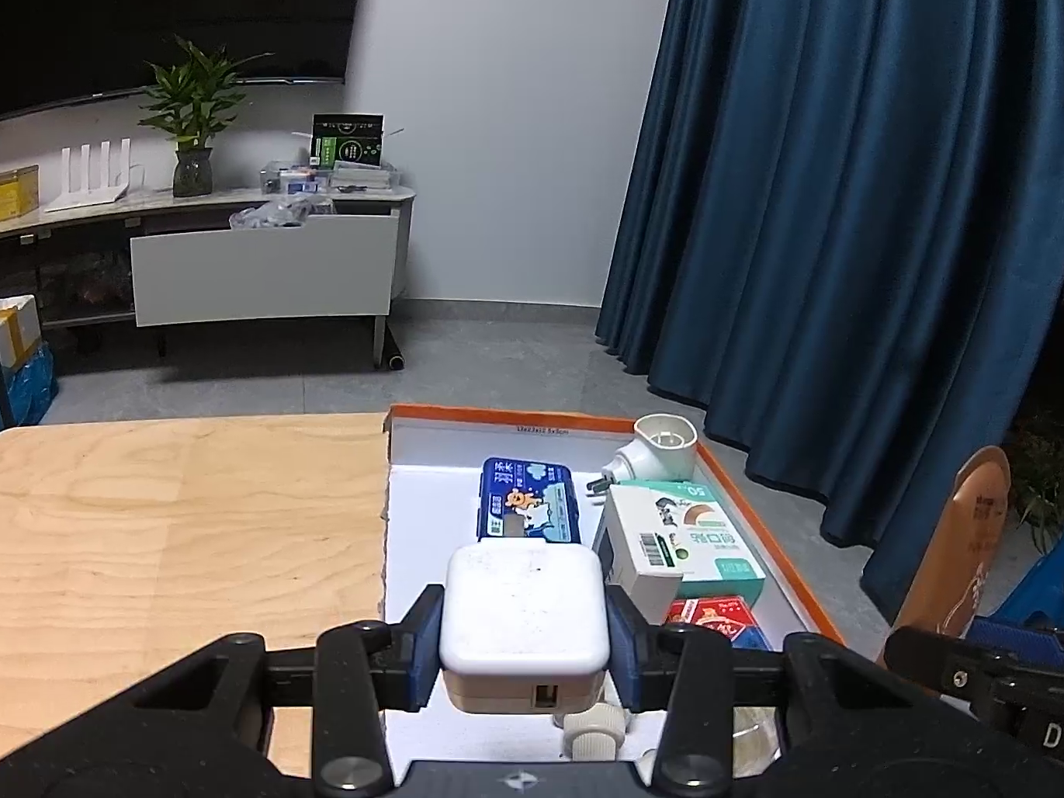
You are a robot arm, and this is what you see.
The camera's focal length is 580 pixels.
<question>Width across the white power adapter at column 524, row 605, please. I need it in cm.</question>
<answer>3.8 centimeters</answer>
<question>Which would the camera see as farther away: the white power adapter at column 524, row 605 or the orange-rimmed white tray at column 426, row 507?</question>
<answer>The orange-rimmed white tray</answer>
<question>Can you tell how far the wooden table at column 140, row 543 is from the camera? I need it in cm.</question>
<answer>30.1 centimeters</answer>
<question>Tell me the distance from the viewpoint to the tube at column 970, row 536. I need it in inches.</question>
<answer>5.9 inches</answer>
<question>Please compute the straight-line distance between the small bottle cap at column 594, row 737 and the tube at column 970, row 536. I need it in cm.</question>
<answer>16.7 centimeters</answer>
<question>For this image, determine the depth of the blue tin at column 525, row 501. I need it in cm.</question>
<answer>34.9 centimeters</answer>
